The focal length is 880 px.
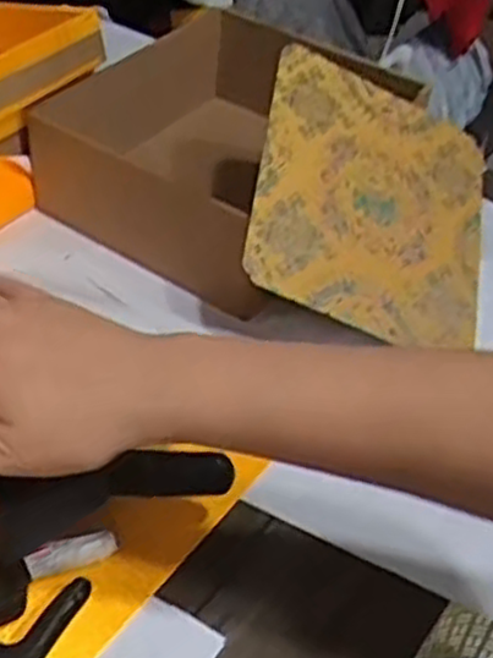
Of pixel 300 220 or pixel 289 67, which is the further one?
pixel 289 67

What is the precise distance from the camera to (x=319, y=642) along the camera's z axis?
0.508 m

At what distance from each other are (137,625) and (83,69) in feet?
1.499

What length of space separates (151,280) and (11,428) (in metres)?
0.337

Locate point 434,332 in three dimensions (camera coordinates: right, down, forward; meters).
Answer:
(0.134, 0.003, 0.642)

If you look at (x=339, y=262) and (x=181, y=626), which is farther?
(x=339, y=262)

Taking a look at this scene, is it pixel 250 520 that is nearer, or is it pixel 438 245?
pixel 250 520

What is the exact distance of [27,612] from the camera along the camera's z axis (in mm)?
480

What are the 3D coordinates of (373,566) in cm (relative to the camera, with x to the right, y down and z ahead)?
(7.6, 14.2, 51.9)

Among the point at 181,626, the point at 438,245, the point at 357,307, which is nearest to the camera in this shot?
the point at 181,626

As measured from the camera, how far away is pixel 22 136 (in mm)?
725

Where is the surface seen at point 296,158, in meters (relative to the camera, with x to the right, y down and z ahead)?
(0.035, -0.121, 0.650)

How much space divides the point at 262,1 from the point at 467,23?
1.639ft

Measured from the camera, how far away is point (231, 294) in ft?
2.309

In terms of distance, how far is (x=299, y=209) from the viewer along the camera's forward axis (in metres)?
0.633

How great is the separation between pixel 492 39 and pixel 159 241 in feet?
4.269

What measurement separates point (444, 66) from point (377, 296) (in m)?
1.159

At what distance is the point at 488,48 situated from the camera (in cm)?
180.3

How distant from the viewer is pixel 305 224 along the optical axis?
62.9cm

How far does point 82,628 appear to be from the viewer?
484 millimetres

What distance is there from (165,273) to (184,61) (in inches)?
11.28

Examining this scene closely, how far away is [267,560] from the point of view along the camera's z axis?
52.6 cm

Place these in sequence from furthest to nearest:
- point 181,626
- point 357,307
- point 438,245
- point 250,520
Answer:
point 438,245, point 357,307, point 250,520, point 181,626
